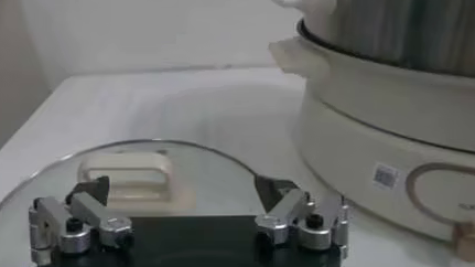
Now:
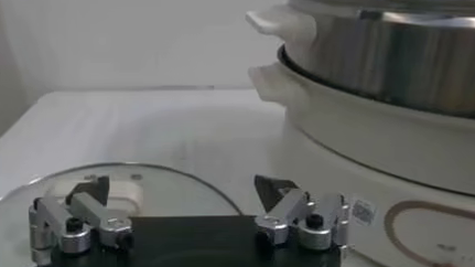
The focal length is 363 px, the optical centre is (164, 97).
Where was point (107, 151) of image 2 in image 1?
[131, 130]
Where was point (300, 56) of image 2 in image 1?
[319, 28]
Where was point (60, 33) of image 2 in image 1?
[78, 18]
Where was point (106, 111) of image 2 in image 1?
[127, 92]
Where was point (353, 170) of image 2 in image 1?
[374, 136]
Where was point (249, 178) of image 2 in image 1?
[271, 150]
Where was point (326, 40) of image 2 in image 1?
[347, 10]
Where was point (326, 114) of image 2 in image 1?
[347, 83]
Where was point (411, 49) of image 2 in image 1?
[432, 13]
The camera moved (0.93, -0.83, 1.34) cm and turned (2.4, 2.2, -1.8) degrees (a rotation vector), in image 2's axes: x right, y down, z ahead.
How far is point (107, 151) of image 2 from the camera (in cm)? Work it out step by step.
Same point in image 1: (131, 130)
Lens distortion: small
Corrected for the turn = (131, 130) rotated by (-2.4, -2.2, 1.8) degrees = (115, 144)
Parallax in x = 115 - 107 = 8 px, too small to triangulate
Estimated depth ~ 49.7 cm
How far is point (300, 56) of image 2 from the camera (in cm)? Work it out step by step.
Same point in image 1: (319, 28)
Lens distortion: small
Corrected for the turn = (319, 28) rotated by (-2.4, -2.2, 1.8) degrees = (304, 49)
Parallax in y = 49 - 56 = -7 px, too small to triangulate
Estimated depth ~ 31.8 cm
